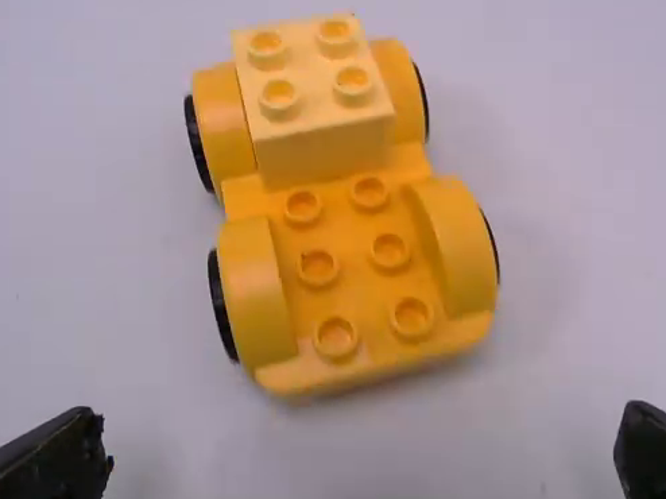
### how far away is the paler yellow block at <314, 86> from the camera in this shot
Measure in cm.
Approximately 11.8 cm.

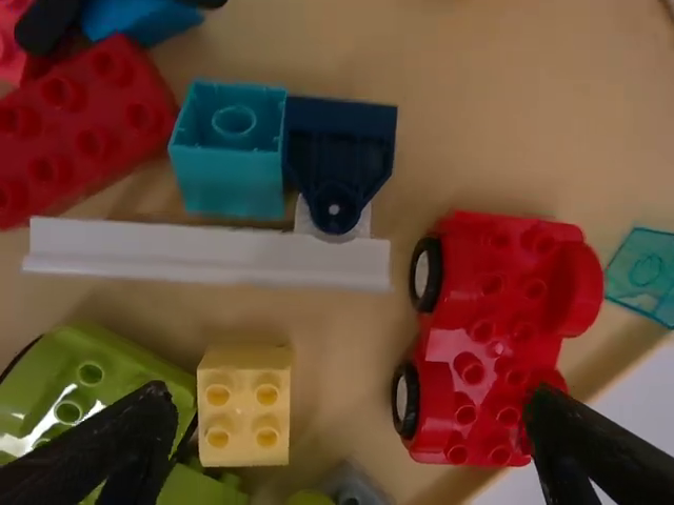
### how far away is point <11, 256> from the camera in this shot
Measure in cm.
Approximately 14.8 cm.

